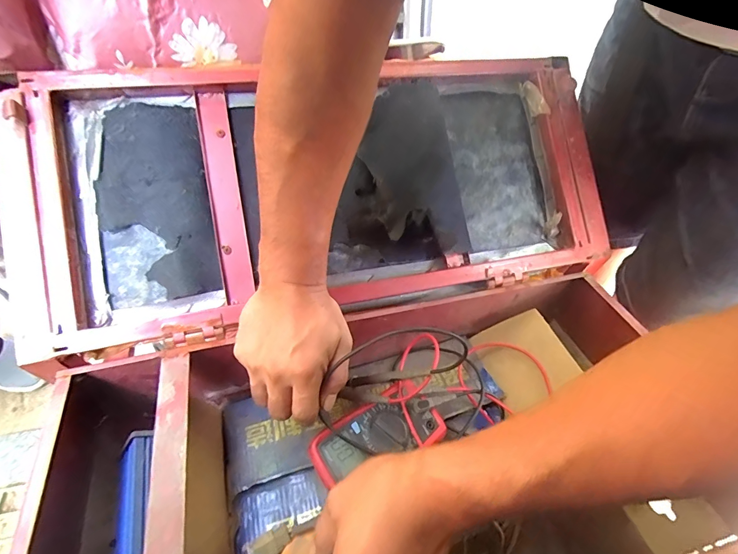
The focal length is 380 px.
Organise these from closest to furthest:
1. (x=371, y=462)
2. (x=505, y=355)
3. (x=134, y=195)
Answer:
(x=371, y=462), (x=134, y=195), (x=505, y=355)

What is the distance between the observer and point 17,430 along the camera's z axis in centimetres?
75.8

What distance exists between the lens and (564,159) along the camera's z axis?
1.591 feet

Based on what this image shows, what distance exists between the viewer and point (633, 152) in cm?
51.4

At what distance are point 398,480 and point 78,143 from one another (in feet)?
1.389

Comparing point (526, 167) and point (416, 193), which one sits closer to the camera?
point (416, 193)

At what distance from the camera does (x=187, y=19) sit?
1.234ft

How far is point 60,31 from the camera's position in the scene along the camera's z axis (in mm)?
367

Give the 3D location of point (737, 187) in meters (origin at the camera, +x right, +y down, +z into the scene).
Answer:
(0.392, -0.095, 0.418)

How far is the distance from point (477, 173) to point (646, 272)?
0.826 ft

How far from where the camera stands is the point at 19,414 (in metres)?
0.779

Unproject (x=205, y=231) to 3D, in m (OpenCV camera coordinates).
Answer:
(-0.170, -0.047, 0.383)

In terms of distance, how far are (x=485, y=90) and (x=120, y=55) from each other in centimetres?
43.0

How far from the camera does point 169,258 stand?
0.373m

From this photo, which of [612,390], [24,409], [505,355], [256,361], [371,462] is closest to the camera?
[612,390]

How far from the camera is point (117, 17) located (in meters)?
0.356

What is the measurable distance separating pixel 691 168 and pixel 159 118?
624mm

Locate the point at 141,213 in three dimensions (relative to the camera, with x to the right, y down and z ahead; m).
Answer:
(-0.233, -0.065, 0.375)

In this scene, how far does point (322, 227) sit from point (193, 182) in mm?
172

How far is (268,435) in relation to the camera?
41.3cm

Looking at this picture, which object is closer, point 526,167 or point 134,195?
point 134,195

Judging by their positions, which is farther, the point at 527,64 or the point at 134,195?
the point at 527,64

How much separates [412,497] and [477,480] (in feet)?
0.137
